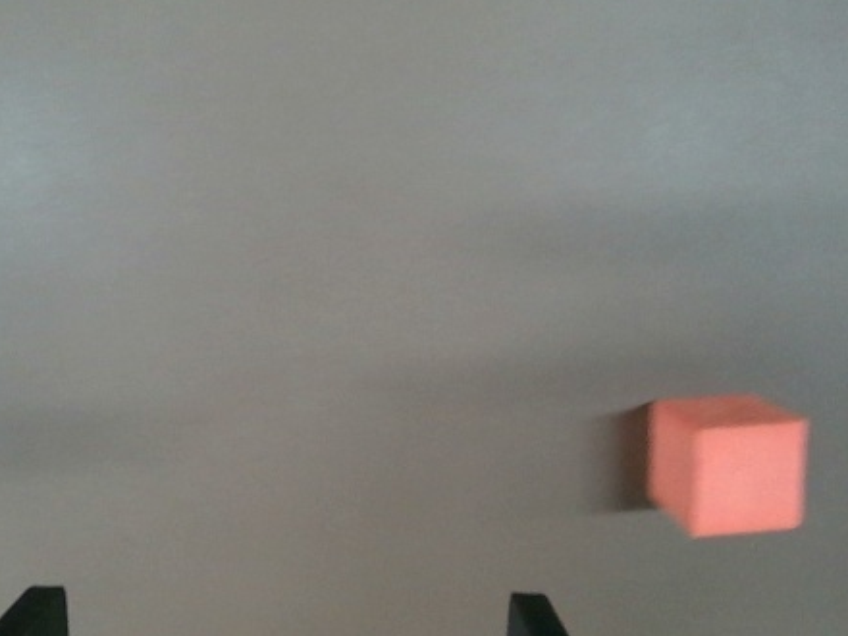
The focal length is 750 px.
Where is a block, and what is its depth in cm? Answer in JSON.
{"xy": [725, 473], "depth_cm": 40.6}
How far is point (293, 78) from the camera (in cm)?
41.5
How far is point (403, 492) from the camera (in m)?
0.466
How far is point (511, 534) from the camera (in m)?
0.473
